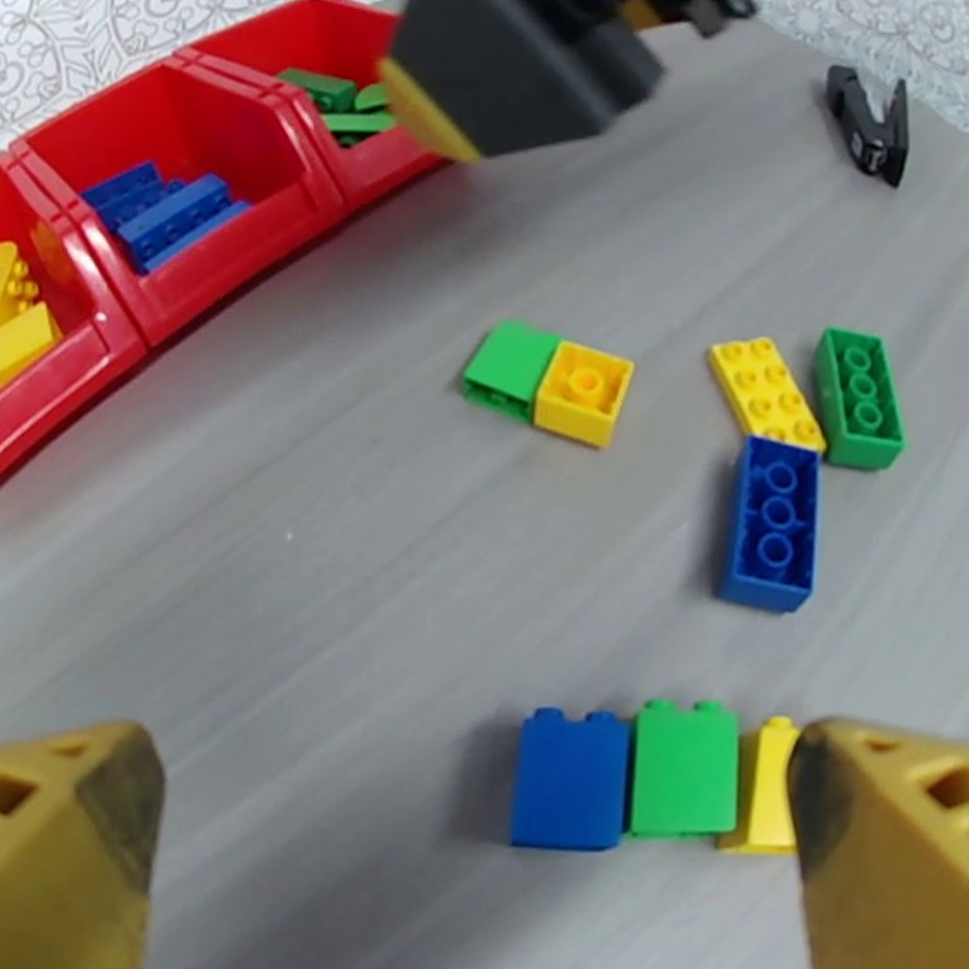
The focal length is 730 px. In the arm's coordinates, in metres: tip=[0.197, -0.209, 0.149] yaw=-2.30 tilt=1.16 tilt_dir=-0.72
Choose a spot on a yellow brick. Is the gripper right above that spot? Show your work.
Yellow brick: at (759, 387)
Spot straight below the gripper: (474, 858)
Error right in the picture ~ 0.129 m
Error up in the picture ~ 0.183 m
Picture right, in the arm's axes = (cos(yaw), sin(yaw)) = (cos(-2.30), sin(-2.30)) = (-0.666, -0.746)
Picture up, in the arm's axes = (-sin(yaw), cos(yaw)) = (0.746, -0.666)
Move = error right * picture right + error up * picture up = 0.129 * (-0.666, -0.746) + 0.183 * (0.746, -0.666) = (0.051, -0.218) m
Target = tip + move = (0.197, -0.209) + (0.051, -0.218) = (0.248, -0.427) m
Length of the move = sqrt(0.051**2 + (-0.218)**2) = 0.224 m
Lined up (within 0.02 m)? 0.224 >= 0.02, so no
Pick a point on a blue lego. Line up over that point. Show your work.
Blue lego: at (571, 761)
Spot straight below the gripper: (474, 858)
Error right in the picture ~ 0.029 m
Error up in the picture ~ 0.026 m
Picture right, in the arm's axes = (cos(yaw), sin(yaw)) = (cos(-2.30), sin(-2.30)) = (-0.666, -0.746)
Picture up, in the arm's axes = (-sin(yaw), cos(yaw)) = (0.746, -0.666)
Move = error right * picture right + error up * picture up = 0.029 * (-0.666, -0.746) + 0.026 * (0.746, -0.666) = (0.000, -0.039) m
Target = tip + move = (0.197, -0.209) + (0.000, -0.039) = (0.197, -0.248) m
Length of the move = sqrt(0.000**2 + (-0.039)**2) = 0.039 m
Lined up before the move (within 0.02 m)? 0.039 >= 0.02, so no
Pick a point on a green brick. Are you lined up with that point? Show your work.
Green brick: at (859, 407)
Spot straight below the gripper: (474, 858)
Error right in the picture ~ 0.169 m
Error up in the picture ~ 0.160 m
Picture right, in the arm's axes = (cos(yaw), sin(yaw)) = (cos(-2.30), sin(-2.30)) = (-0.666, -0.746)
Picture up, in the arm's axes = (-sin(yaw), cos(yaw)) = (0.746, -0.666)
Move = error right * picture right + error up * picture up = 0.169 * (-0.666, -0.746) + 0.160 * (0.746, -0.666) = (0.007, -0.233) m
Target = tip + move = (0.197, -0.209) + (0.007, -0.233) = (0.204, -0.442) m
Length of the move = sqrt(0.007**2 + (-0.233)**2) = 0.233 m
Lined up (within 0.02 m)? 0.233 >= 0.02, so no
